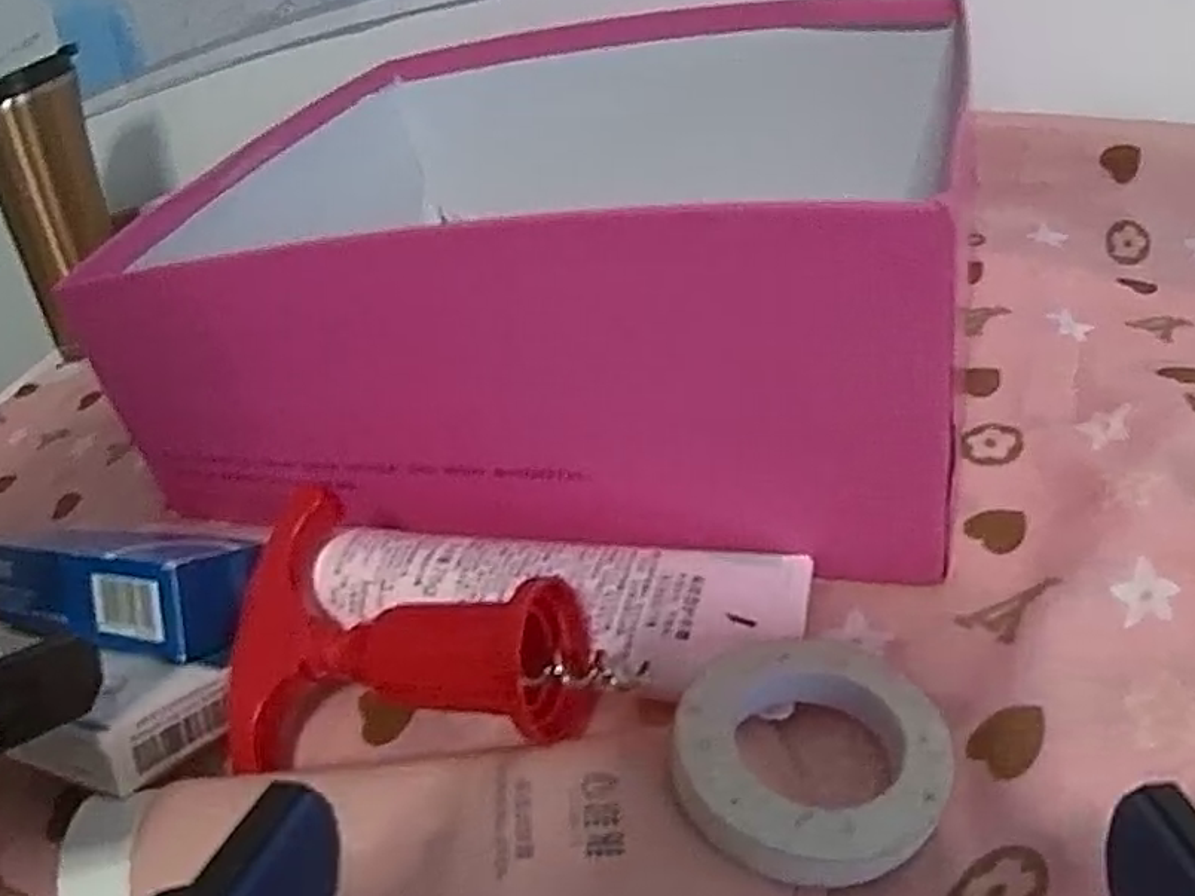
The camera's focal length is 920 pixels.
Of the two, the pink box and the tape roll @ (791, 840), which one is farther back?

pink box

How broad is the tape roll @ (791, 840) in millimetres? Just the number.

58

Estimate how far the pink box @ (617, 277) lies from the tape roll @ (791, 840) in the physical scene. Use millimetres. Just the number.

123

